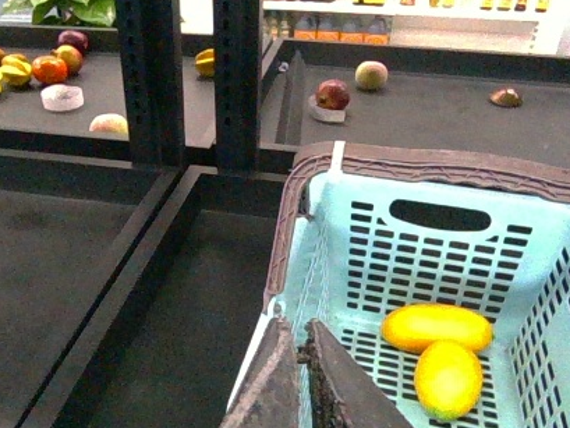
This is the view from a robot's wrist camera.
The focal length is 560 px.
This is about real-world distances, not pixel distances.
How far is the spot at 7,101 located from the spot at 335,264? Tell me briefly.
About 41.5 inches.
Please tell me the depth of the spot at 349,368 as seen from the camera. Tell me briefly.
Approximately 3.4 inches.
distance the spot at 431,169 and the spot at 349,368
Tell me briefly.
Just about 13.5 inches.
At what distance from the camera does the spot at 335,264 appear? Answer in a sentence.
It's 25.9 inches away.
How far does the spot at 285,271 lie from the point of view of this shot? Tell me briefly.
Looks like 16.6 inches.
